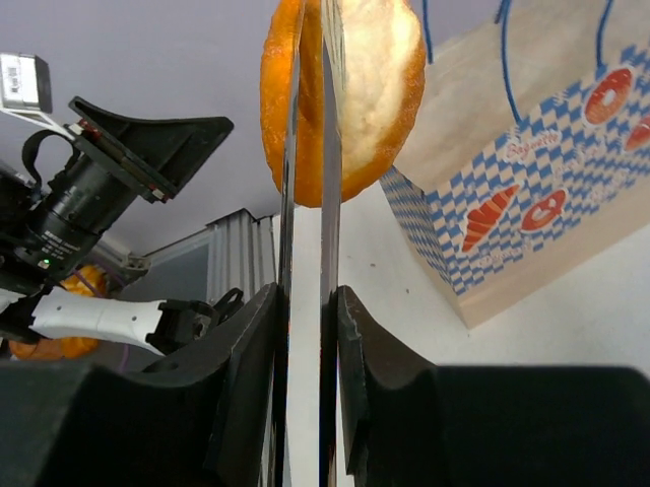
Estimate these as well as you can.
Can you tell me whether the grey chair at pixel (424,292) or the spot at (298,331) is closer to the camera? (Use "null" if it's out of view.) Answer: null
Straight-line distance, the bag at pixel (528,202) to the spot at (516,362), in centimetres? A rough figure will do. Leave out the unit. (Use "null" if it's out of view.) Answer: 21
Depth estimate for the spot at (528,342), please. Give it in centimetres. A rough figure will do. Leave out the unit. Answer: 47
